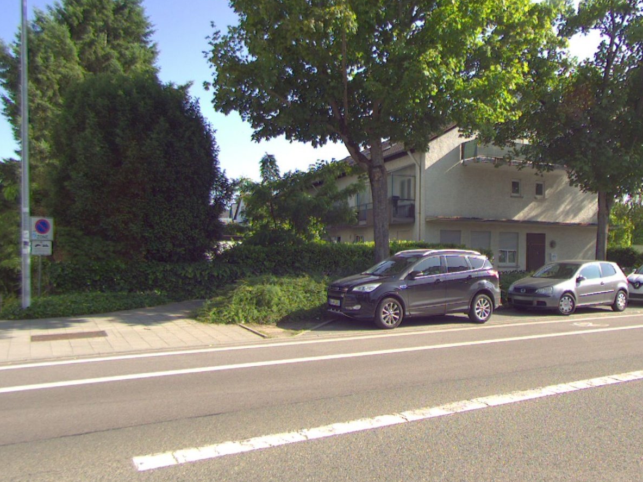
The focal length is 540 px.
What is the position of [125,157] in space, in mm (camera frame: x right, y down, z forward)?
(-5035, -2061, 14173)

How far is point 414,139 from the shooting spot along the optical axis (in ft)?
54.1

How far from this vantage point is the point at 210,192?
16.6m

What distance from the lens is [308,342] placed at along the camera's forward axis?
9.18 metres

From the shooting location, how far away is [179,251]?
16.6 meters

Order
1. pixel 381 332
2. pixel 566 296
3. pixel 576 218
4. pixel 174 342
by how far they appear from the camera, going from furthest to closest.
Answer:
1. pixel 576 218
2. pixel 566 296
3. pixel 381 332
4. pixel 174 342

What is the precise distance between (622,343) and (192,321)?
26.7 feet

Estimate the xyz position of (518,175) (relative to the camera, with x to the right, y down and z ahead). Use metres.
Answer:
(10.51, -3.38, 28.10)

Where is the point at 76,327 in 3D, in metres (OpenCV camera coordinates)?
(-4.73, 1.61, 10.61)

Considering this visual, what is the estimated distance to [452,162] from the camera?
1049 inches

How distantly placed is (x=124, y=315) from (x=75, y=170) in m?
4.36

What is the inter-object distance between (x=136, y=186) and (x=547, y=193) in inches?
879

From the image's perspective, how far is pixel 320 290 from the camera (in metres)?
13.5

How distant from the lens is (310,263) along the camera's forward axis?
712 inches

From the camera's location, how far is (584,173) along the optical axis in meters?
19.1

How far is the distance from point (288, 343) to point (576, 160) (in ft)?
45.3

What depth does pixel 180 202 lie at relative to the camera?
15.5 m

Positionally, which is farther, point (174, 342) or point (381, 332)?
point (381, 332)

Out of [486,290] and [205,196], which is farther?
[205,196]

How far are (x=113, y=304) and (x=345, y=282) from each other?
6.03 meters

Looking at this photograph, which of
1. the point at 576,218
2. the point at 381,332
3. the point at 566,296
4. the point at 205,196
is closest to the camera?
the point at 381,332

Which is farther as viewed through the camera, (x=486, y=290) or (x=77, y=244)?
(x=77, y=244)

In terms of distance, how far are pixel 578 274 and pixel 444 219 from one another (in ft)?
39.7
